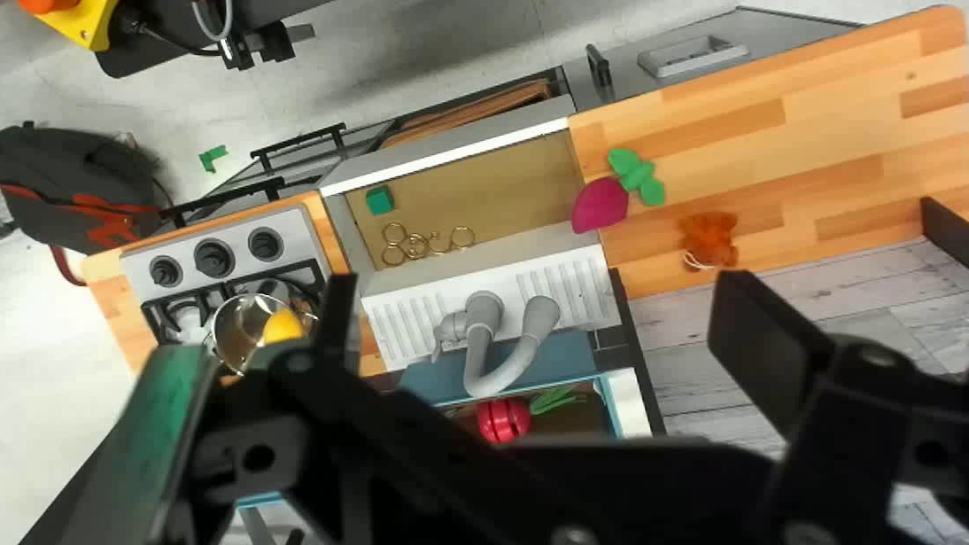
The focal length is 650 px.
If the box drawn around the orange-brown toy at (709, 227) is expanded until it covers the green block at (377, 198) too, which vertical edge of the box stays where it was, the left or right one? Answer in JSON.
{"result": "right"}

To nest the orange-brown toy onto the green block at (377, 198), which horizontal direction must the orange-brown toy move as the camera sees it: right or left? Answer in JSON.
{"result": "left"}

